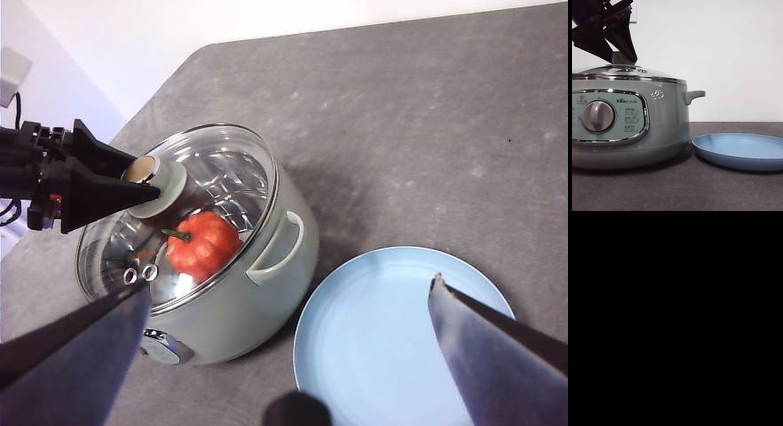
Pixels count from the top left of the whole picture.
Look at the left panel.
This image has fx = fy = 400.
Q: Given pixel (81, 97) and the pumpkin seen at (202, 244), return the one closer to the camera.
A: The pumpkin seen at (202, 244)
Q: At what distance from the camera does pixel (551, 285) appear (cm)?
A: 35.9 cm
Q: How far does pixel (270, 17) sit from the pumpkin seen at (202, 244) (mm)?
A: 642 mm
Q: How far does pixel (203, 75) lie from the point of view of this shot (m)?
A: 0.930 m
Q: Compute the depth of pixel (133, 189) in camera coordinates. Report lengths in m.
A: 0.366 m
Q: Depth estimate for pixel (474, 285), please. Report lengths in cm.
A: 37.0 cm
